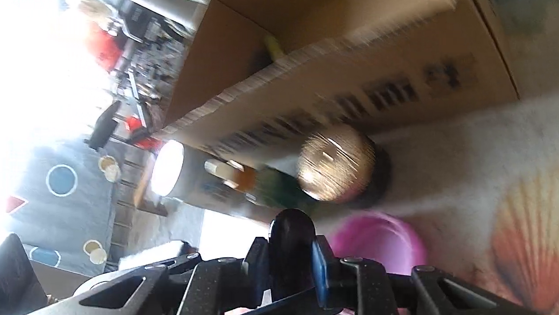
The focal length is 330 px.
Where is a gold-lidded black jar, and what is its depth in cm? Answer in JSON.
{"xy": [343, 167], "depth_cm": 23.0}
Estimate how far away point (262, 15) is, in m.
0.44
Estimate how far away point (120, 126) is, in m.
2.17
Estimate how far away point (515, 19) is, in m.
0.20
